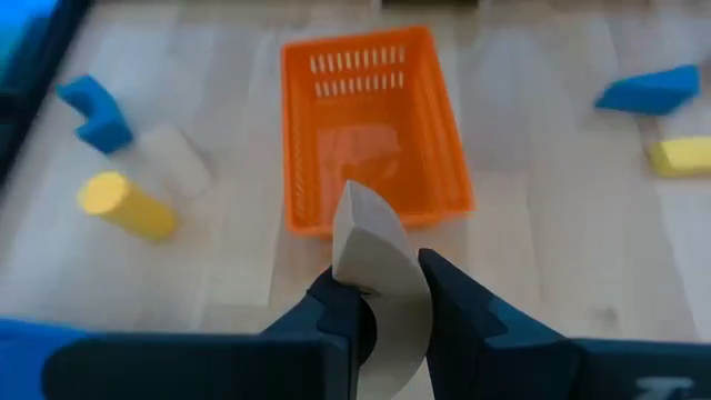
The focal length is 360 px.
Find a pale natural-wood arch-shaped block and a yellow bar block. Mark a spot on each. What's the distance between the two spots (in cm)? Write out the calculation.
Pale natural-wood arch-shaped block: pixel (372, 261), depth ≈ 7.8 cm
Yellow bar block: pixel (681, 156), depth ≈ 24.0 cm
Difference across the image ≈ 21.9 cm
Depth difference = 24.0 - 7.8 = 16.2 cm
Distance = sqrt(difference across the image^2 + depth difference^2) = sqrt(21.9^2 + 16.2^2) = 27.2 cm
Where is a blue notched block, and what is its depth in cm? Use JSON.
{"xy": [97, 111], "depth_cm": 28.9}
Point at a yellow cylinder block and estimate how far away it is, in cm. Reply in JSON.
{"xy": [123, 208], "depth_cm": 22.5}
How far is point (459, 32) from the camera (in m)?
0.31
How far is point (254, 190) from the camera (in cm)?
27.4
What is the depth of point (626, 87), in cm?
24.8
